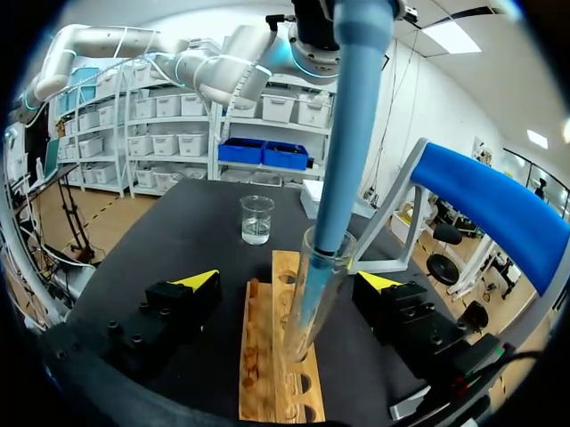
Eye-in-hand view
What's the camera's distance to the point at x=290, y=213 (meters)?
Maybe 0.513 meters.

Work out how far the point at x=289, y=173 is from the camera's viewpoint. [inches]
87.9 inches, roughly.

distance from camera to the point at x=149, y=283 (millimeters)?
Approximately 226 millimeters.

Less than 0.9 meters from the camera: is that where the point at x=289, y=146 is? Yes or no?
no

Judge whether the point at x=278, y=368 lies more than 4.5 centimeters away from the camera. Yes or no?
yes

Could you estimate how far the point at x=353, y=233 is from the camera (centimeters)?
That's 46.3 centimeters.

